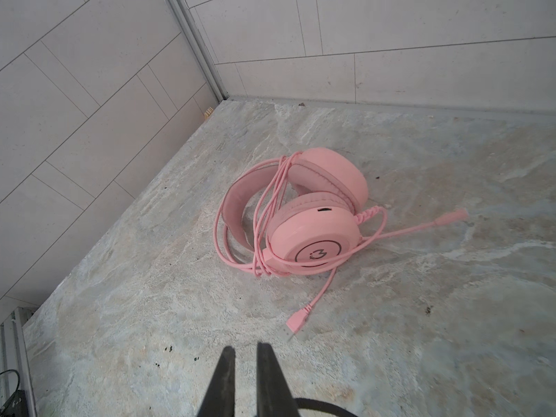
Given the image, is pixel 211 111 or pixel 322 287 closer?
pixel 322 287

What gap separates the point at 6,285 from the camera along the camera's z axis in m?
0.428

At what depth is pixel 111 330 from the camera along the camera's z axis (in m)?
0.351

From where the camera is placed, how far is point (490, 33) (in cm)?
34.6

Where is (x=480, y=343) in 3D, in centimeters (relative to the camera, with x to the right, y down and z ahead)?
(18.1, 11.6, 23.4)

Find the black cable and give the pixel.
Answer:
(325, 404)

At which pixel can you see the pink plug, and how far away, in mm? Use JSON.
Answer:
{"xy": [296, 321], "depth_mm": 277}

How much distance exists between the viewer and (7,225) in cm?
40.9

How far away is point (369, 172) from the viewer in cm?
37.8

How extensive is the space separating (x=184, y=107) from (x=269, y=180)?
0.430 m

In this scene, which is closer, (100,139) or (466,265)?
(466,265)

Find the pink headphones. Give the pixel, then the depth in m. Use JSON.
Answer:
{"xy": [307, 220], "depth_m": 0.243}

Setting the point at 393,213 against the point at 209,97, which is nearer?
the point at 393,213

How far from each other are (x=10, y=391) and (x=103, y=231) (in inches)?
13.11

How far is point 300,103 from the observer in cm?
55.0

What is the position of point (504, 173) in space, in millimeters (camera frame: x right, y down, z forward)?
(263, -37, 320)

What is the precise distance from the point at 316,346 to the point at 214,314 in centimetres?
14.5

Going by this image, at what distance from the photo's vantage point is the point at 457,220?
0.303 meters

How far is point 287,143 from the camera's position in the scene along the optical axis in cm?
47.6

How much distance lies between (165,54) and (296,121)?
37.8 centimetres
